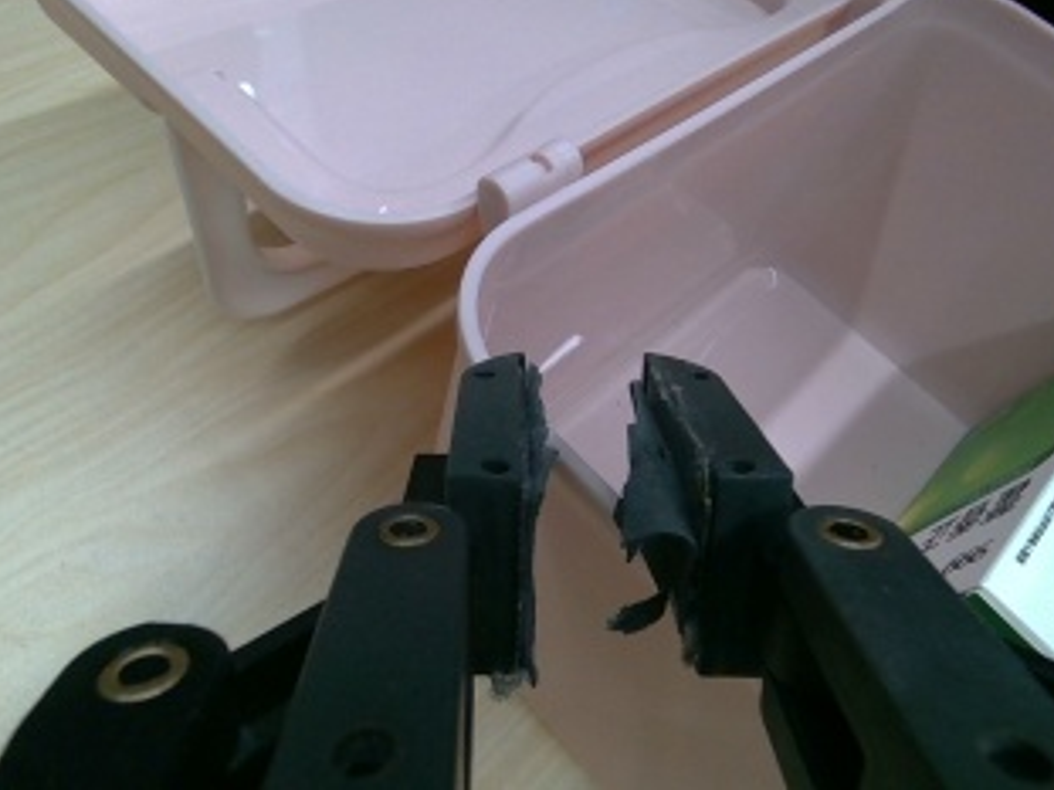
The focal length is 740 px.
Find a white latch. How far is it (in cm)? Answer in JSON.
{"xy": [530, 178], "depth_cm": 13.1}
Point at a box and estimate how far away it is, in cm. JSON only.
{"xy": [1048, 513], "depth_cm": 16.1}
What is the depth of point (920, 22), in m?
0.219
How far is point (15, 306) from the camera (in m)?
0.237
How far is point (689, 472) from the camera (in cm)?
8.5
